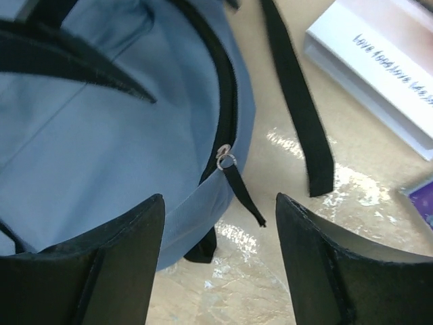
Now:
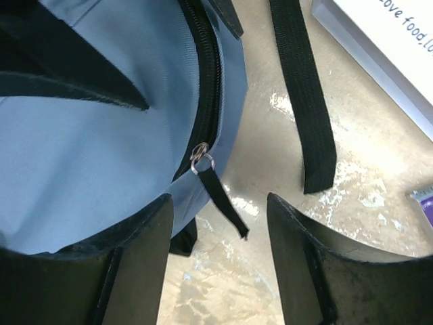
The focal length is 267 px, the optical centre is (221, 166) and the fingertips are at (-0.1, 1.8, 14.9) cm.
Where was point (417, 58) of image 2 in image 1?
[387, 80]
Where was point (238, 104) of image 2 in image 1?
[250, 117]
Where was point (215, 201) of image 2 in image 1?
[238, 195]
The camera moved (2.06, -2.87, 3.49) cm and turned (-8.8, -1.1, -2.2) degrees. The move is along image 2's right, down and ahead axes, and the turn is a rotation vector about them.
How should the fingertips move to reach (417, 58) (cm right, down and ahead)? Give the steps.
Match in image 1: (387, 80)
Lens distortion: small
With the camera's turn undone = (387, 80) rotated by (8.8, 1.1, 2.2) degrees = (409, 38)
Disparity in y = 38 - 58 = -20 px
Pixels from centre = 38 - 166 = -128 px
Depth = (focal length · move down - pixels from centre · move ahead) / disparity = (267 · (-2.87) - (-128) · 3.49) / (-20) = (-766.29 - (-446.72)) / (-20) = -319.57 / (-20) = 16.0 cm
Right of the camera = (x - centre x) · depth / focal length = (417 - 221) · 16.0 / 267 = 11.7 cm
Down from the camera = (y - centre y) · depth / focal length = (58 - 166) · 16.0 / 267 = -6.5 cm
Offset = (right, down, depth) - fingertips = (11.7, -6.5, 16.0) - (-0.1, 1.8, 14.9) = (11.8, -8.3, 1.1) cm
Between the fingers? no
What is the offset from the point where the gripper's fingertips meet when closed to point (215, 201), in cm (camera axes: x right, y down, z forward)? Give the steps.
Match in image 1: (238, 195)
Lens distortion: small
With the camera's turn undone = (238, 195) rotated by (8.8, 1.1, 2.2) degrees = (243, 155)
Disparity in y = 155 - 201 = -46 px
Pixels from centre = 155 - 166 = -11 px
Depth = (focal length · move down - pixels from centre · move ahead) / disparity = (267 · (-2.87) - (-11) · 3.49) / (-46) = (-766.29 - (-38.39)) / (-46) = -727.9 / (-46) = 15.8 cm
Right of the camera = (x - centre x) · depth / focal length = (215 - 221) · 15.8 / 267 = -0.4 cm
Down from the camera = (y - centre y) · depth / focal length = (201 - 166) · 15.8 / 267 = 2.1 cm
Offset = (right, down, depth) - fingertips = (-0.4, 2.1, 15.8) - (-0.1, 1.8, 14.9) = (-0.3, 0.3, 0.9) cm
Between the fingers? yes
